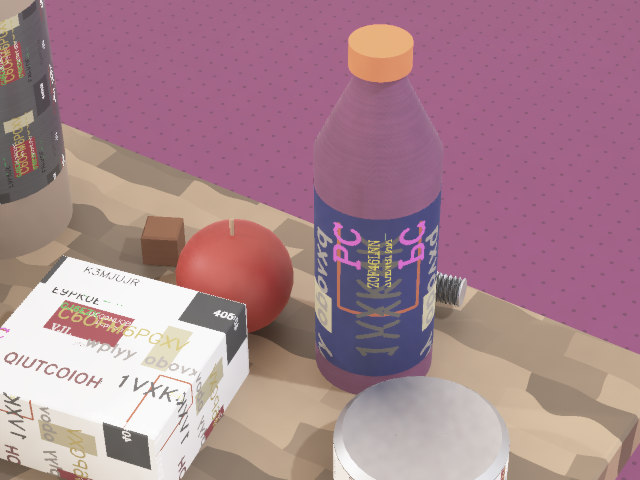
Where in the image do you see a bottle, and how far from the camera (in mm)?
(376, 220), 704 mm

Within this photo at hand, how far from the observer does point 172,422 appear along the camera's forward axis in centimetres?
70.3

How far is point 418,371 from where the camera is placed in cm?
77.9

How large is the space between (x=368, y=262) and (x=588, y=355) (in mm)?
155

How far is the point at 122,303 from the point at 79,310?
0.073 ft

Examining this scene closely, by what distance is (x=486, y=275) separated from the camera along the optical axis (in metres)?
2.328

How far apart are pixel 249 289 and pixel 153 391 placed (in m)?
0.094

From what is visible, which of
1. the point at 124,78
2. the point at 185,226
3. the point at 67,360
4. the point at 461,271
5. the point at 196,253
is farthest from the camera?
the point at 124,78

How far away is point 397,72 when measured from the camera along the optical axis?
2.211ft

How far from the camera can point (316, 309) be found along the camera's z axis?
771 millimetres

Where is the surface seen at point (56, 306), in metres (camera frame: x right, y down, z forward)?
(-0.136, 0.034, 0.759)

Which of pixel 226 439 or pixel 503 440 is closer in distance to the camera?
pixel 503 440

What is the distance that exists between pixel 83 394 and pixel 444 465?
0.577 feet

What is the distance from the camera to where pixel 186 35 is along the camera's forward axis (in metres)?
2.912

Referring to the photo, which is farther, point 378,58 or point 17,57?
point 17,57

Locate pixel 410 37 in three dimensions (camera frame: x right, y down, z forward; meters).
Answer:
(0.042, -0.094, 0.681)

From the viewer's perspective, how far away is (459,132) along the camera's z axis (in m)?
2.641

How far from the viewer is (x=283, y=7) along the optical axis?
2997 millimetres
